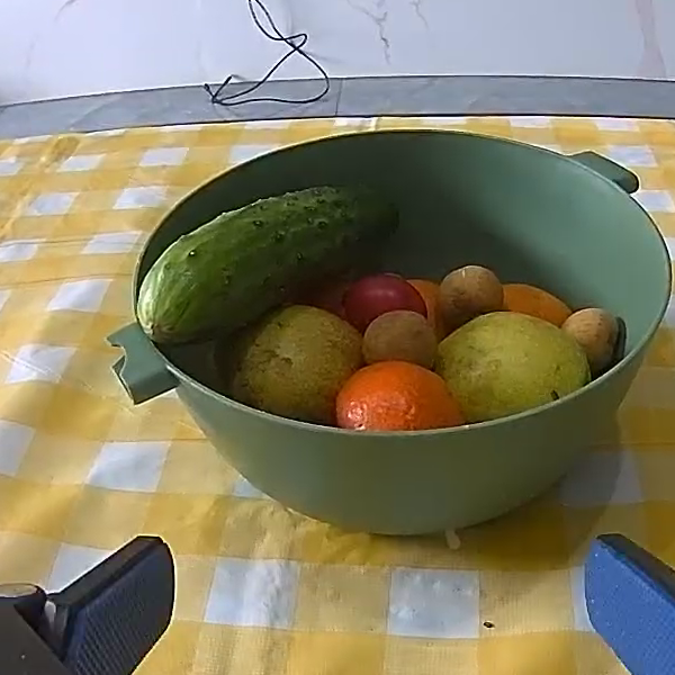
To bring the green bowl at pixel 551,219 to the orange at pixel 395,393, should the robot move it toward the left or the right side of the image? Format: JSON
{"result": "left"}

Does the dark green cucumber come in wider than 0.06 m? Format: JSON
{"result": false}

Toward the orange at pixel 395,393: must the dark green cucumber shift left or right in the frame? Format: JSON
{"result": "right"}

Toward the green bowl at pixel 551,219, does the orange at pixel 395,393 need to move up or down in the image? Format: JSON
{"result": "up"}

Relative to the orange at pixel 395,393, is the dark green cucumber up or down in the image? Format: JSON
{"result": "up"}

